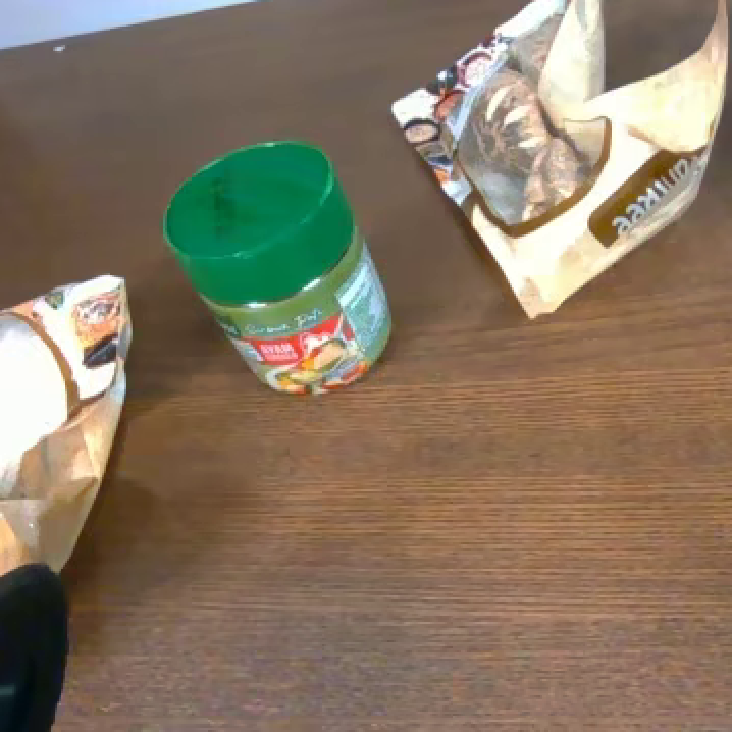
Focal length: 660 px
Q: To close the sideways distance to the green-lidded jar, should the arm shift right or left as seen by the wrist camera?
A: left
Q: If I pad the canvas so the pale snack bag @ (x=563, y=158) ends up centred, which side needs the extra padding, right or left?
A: right
